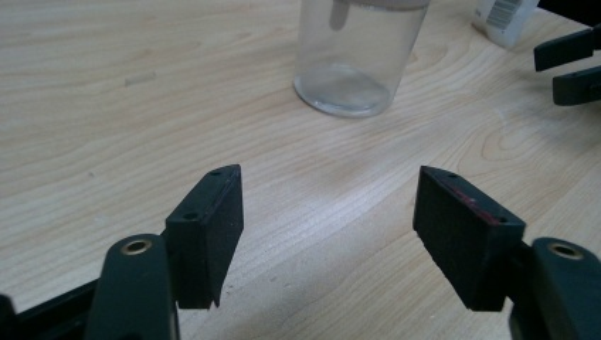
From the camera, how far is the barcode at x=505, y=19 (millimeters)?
About 331 mm.
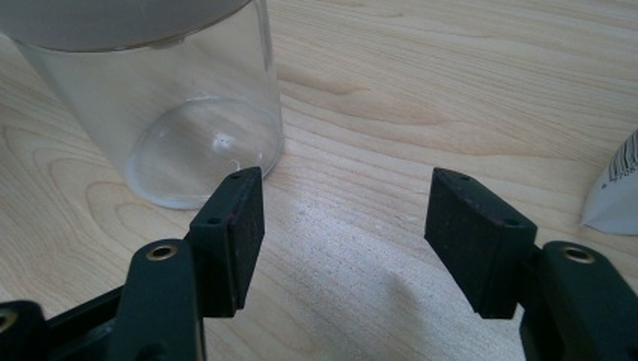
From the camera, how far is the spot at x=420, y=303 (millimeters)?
About 114 mm.
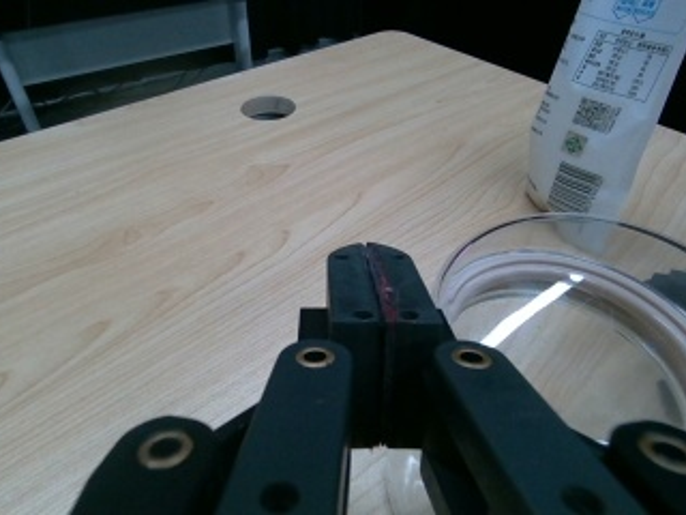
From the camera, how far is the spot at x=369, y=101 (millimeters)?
About 433 mm.
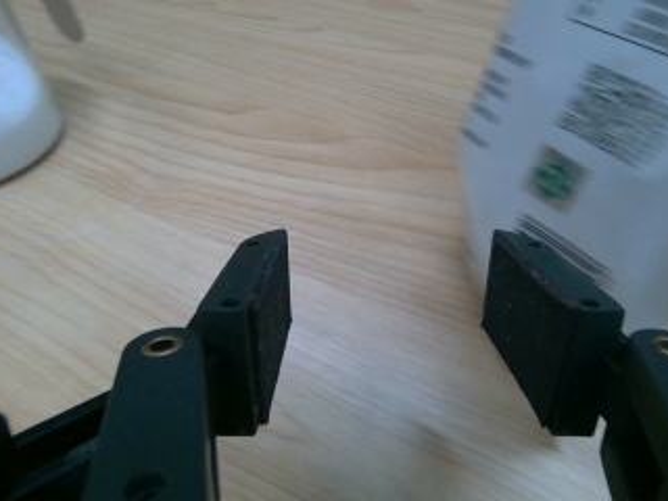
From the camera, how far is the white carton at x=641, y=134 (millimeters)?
About 89 mm.
